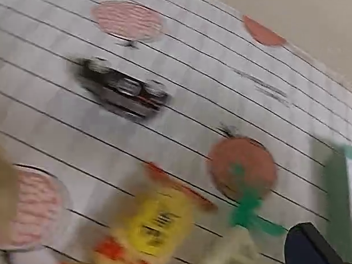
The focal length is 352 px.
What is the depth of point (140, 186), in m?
0.246
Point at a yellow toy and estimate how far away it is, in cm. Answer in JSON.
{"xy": [153, 230], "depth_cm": 20.3}
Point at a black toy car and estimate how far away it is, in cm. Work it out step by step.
Location: (122, 89)
Edge pixels: (107, 109), (123, 73)
Size in pixels = sqrt((123 - 107)^2 + (109 - 73)^2) = 39 px
Physical size: about 2.9 cm
Distance = focal length * physical size / size in pixels = 352 * 2.9 / 39 = 26.2 cm
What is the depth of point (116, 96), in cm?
25.4
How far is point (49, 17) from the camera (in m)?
0.311
